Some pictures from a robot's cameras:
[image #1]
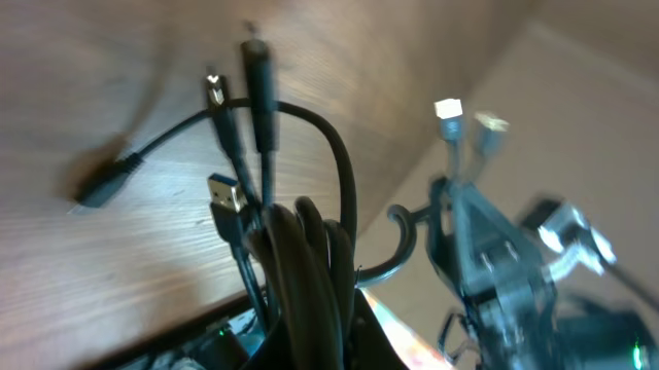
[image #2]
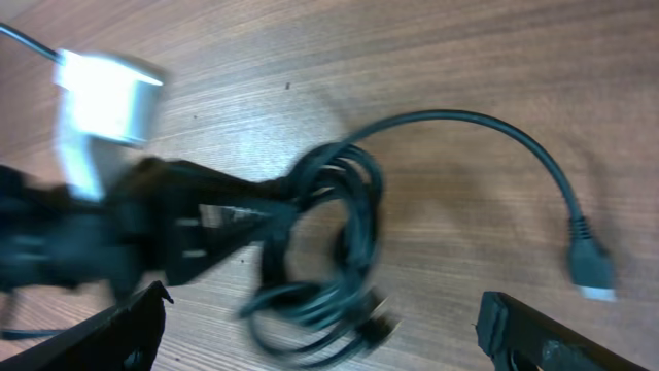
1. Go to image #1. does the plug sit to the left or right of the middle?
left
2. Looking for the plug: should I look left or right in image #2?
right
